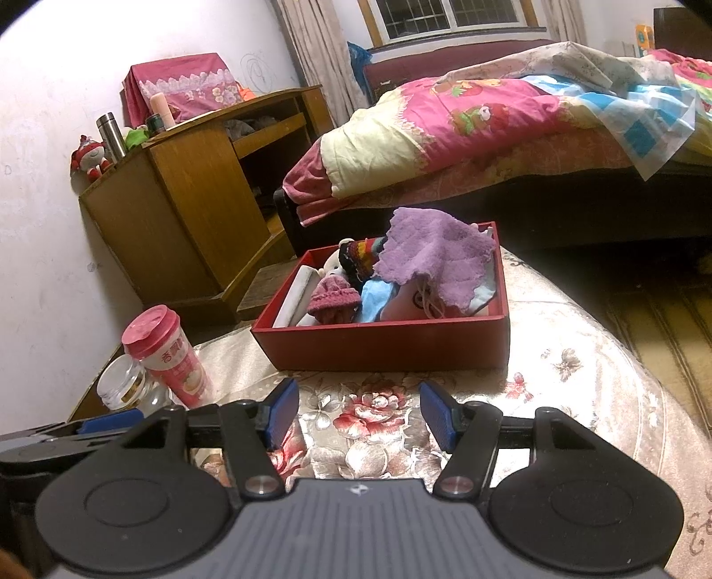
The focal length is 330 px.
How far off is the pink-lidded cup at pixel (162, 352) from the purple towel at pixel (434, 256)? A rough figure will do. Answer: about 31 cm
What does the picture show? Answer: A gripper faces a red box of cloth items on a flowery tablecloth, with a bed and a wooden cabinet in the background.
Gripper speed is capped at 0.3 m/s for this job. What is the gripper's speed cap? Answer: The gripper's speed is capped at 0.3 m/s.
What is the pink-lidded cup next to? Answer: It is next to a clear jar on the left side of the table.
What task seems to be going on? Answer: The gripper seems to be set up to take items out of a box or put them in.
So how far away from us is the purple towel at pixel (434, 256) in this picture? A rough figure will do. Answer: about 31 cm
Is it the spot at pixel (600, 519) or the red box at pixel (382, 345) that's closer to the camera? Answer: the spot at pixel (600, 519)
